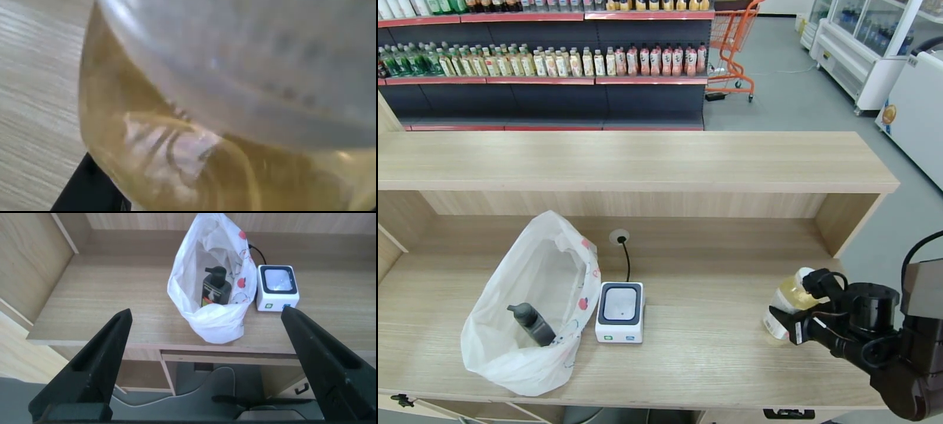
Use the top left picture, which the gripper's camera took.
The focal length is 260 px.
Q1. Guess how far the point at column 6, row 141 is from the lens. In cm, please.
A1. Approximately 20.0 cm.

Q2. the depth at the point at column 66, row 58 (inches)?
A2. That's 8.4 in.

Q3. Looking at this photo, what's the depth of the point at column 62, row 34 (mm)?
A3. Its depth is about 220 mm.

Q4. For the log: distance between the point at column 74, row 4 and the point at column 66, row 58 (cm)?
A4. It's about 5.2 cm.

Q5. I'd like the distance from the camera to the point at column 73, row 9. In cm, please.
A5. The point at column 73, row 9 sits about 22.5 cm away.

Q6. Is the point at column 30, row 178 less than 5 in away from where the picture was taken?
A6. No

